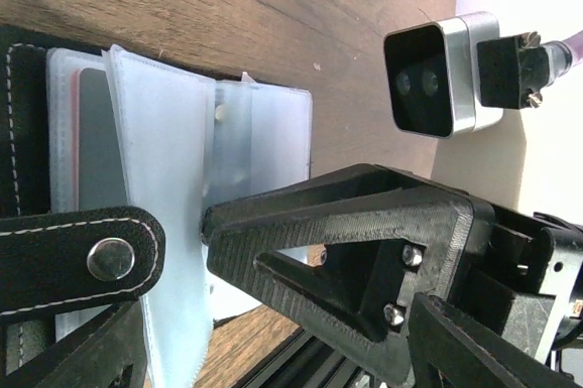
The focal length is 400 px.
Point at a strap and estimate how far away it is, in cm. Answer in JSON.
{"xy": [35, 266], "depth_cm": 8.0}
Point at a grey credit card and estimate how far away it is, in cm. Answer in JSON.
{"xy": [101, 182], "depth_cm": 10.6}
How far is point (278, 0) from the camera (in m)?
0.189
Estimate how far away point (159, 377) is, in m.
0.122
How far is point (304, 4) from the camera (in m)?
0.210
